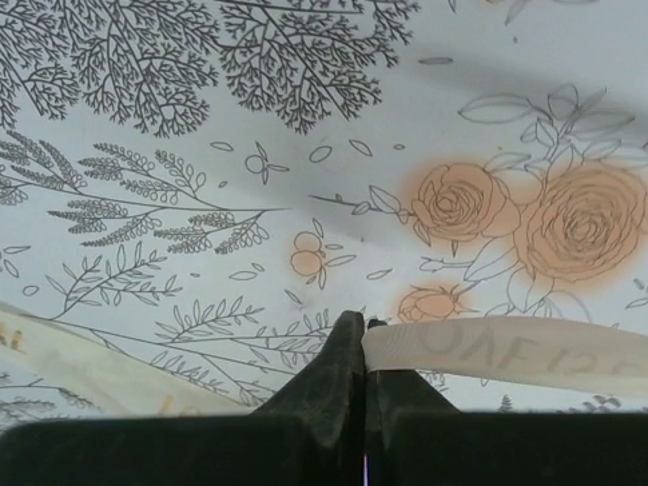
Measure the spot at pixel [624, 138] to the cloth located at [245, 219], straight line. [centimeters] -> approximately 11.8 centimeters
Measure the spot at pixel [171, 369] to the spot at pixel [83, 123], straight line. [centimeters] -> approximately 9.3 centimeters
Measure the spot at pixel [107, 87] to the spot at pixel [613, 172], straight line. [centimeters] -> approximately 15.2 centimeters
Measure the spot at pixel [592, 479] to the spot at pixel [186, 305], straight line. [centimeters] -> approximately 17.0 centimeters
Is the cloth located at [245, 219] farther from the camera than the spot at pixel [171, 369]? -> no
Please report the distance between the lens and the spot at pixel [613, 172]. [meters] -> approximately 0.154 meters
